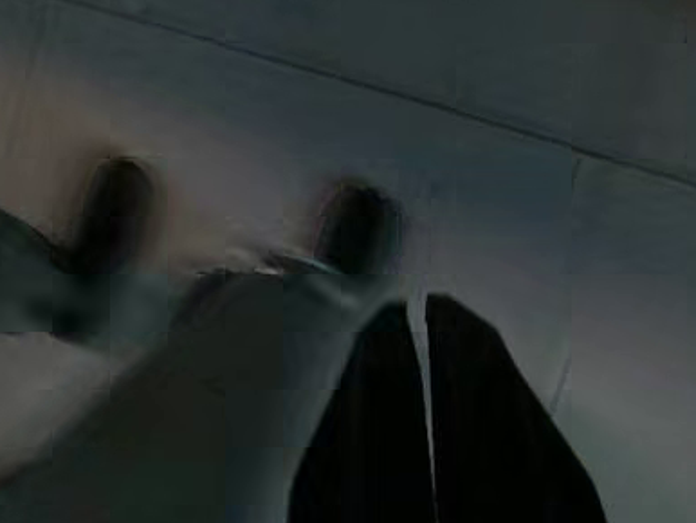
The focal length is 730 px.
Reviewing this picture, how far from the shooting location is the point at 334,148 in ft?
2.214

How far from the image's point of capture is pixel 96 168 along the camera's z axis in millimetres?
708

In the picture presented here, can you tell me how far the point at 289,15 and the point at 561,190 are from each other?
297 mm

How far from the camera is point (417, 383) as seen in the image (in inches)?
3.50

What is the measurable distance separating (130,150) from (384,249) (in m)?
0.268

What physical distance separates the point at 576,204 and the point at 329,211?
0.222 metres

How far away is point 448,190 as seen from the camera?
2.175 feet

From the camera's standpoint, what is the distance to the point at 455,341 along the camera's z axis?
0.092 m

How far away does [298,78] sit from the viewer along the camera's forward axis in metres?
0.674

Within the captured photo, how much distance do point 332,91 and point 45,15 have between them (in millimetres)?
304

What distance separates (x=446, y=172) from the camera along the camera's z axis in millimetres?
662

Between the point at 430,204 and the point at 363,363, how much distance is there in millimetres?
587

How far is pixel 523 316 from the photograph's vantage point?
662 mm

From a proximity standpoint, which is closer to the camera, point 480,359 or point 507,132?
point 480,359

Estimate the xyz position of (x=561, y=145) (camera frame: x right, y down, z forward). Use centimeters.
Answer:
(19.1, -10.4, 64.6)

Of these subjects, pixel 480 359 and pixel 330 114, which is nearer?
pixel 480 359

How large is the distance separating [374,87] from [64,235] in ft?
1.114

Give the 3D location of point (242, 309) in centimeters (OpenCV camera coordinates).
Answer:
(-3.9, 1.7, 27.1)

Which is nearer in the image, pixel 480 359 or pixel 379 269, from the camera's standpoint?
pixel 480 359

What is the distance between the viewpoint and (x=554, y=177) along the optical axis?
64.9cm

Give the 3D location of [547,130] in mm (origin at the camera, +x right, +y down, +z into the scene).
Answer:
(178, -117, 647)
